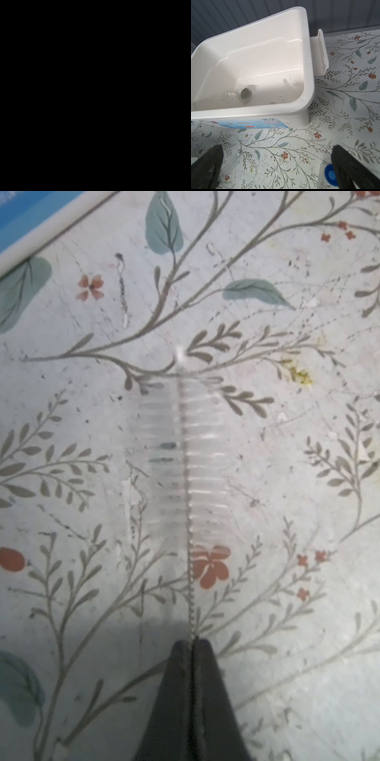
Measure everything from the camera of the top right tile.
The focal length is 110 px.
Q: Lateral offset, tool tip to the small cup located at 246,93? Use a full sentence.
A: Seen from the wrist camera, the small cup located at 246,93 is offset from the fingertips by 10.0 cm to the left.
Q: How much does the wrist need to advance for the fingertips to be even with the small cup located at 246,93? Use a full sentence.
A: Only counting the approach direction, the small cup located at 246,93 is forward of the fingertip plane by 26.8 cm.
